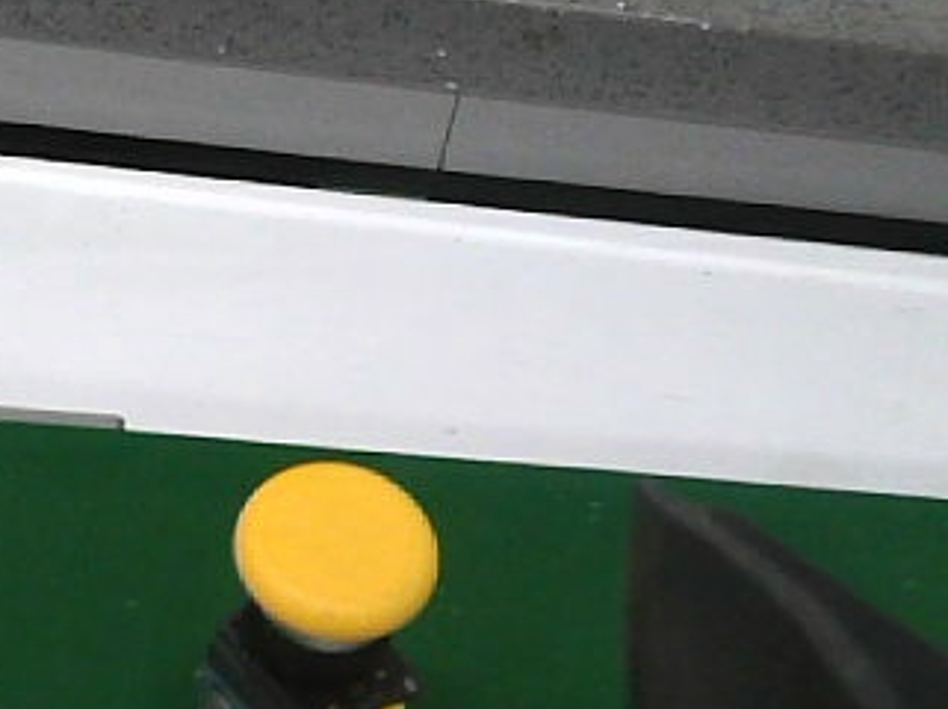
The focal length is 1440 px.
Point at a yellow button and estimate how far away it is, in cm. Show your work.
Location: (338, 550)
Edge pixels: (265, 481), (405, 621)
Size in pixels = √((405 − 265)² + (621 − 481)²) = 198 px
Physical size ≈ 3.7 cm
Distance from the camera = focal length × physical size / size in pixels = 1440 × 3.7 / 198 = 26.9 cm
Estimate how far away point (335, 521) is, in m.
0.271
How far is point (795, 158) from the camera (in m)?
0.545
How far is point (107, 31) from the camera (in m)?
0.520
